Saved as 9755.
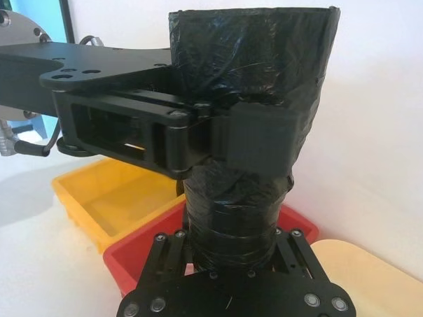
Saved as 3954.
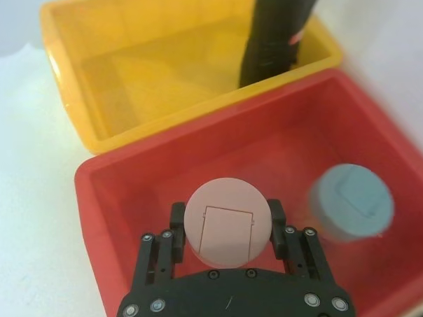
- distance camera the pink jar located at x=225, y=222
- 161 mm
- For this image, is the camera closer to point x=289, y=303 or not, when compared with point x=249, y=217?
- yes
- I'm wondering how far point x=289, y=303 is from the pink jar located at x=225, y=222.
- 66 mm
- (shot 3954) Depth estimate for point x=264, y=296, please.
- 103 mm
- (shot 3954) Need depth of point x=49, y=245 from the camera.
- 238 mm
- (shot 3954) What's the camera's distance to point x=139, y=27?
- 313 mm
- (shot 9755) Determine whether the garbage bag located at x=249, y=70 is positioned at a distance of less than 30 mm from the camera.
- no
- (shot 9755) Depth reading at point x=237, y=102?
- 82 mm
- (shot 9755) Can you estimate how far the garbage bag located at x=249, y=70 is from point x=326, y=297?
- 87 mm
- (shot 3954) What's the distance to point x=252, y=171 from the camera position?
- 267 mm
